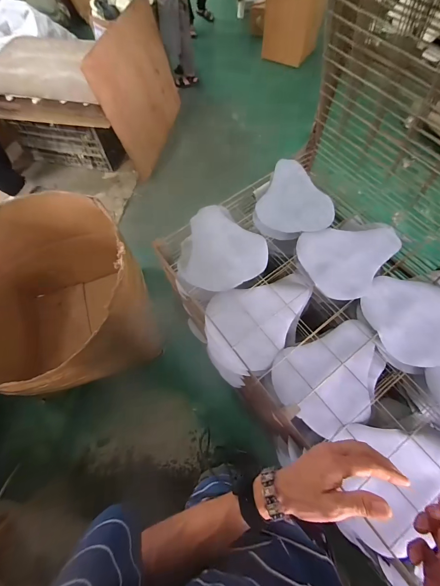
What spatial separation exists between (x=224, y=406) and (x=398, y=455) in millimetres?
1003

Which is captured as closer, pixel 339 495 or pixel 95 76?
pixel 339 495

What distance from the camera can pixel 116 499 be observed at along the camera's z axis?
4.257ft

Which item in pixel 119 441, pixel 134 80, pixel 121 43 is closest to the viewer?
pixel 119 441

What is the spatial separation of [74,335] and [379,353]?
1.67 metres

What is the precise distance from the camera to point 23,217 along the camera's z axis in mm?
1488

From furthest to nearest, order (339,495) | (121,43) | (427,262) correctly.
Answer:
1. (121,43)
2. (427,262)
3. (339,495)

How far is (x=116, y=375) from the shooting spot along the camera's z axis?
4.945ft

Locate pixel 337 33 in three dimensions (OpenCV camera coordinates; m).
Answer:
(0.287, -0.634, 0.660)

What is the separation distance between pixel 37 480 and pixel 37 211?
139.1 cm

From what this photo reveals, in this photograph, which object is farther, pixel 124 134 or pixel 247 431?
pixel 124 134

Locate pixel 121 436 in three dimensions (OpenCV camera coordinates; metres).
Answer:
(-0.519, 0.760, 1.423)

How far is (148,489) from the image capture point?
4.392 feet

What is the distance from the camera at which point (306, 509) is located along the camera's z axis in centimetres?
32.3

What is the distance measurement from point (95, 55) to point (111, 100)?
22.8 cm

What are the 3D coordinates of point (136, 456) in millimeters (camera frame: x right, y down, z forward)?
(-431, 847, 1400)

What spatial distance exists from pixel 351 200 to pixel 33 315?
1.90 metres

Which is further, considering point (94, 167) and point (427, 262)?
point (94, 167)

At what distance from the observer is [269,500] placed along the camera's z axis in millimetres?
339

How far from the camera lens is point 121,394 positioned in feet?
4.90

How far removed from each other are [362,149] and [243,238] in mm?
468

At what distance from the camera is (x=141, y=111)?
7.283ft

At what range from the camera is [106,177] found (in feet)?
7.14
